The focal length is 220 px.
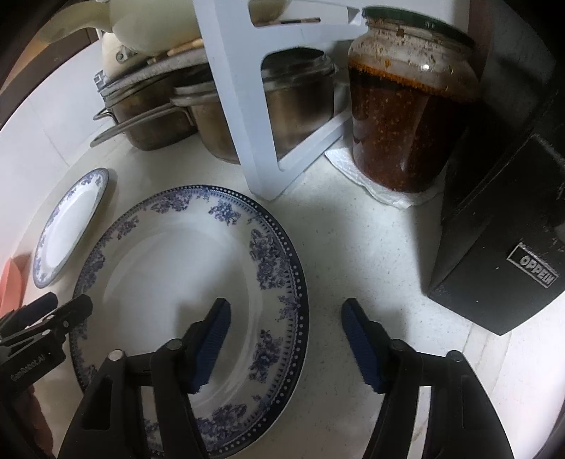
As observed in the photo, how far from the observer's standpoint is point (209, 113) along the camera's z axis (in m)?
0.152

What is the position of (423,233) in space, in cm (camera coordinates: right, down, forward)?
(10.6, -0.7, 14.2)

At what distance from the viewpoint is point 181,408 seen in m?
0.040

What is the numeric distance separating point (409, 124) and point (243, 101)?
0.334ft

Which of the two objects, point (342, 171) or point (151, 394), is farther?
point (342, 171)

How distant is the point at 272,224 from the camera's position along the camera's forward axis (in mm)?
143

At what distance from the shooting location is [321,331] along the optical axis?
0.385 ft

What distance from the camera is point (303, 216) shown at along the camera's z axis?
16.1 centimetres

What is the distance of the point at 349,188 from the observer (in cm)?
17.1

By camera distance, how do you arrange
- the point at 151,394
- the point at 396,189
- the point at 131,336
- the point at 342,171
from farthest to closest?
the point at 342,171 > the point at 396,189 > the point at 131,336 > the point at 151,394

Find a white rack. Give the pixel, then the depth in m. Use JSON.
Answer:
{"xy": [247, 116], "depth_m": 0.095}

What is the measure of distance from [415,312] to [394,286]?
0.073 ft

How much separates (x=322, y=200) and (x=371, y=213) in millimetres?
39

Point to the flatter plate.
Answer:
(67, 225)

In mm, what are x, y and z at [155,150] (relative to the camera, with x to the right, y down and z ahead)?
(-186, -131, 252)

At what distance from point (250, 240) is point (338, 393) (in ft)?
0.362

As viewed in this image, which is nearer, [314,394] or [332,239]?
[314,394]

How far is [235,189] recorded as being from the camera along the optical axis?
0.608ft

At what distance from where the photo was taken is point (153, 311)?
0.132m

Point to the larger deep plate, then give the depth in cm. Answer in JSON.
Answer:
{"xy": [169, 290], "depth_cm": 14.0}

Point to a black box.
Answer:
(501, 247)
